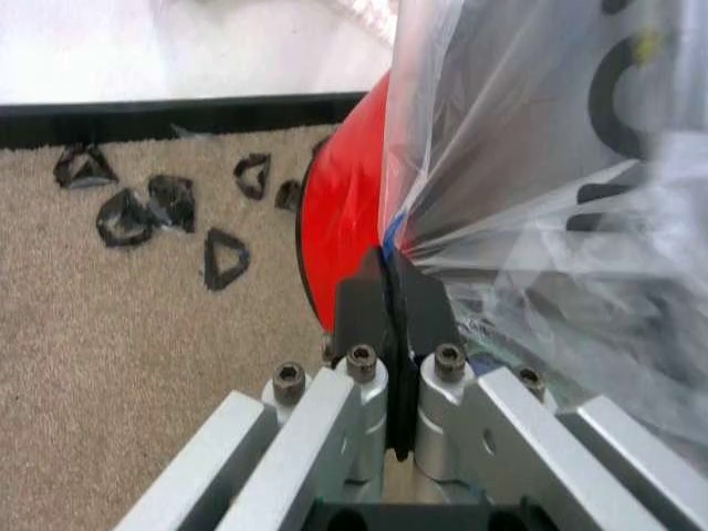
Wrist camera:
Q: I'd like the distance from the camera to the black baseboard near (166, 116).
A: About 48 cm
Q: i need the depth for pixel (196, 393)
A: About 41 cm
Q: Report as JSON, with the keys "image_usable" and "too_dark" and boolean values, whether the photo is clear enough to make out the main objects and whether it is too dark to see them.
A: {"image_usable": true, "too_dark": false}
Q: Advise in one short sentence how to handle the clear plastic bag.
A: Grip the thin plastic firmly and move it slowly so that it doesn't tear or snag.
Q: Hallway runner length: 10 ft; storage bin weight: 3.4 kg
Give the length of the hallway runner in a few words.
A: 10 ft
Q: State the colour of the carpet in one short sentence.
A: The carpet is beige-brown.
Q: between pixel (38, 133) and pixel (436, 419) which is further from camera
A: Pixel (38, 133)
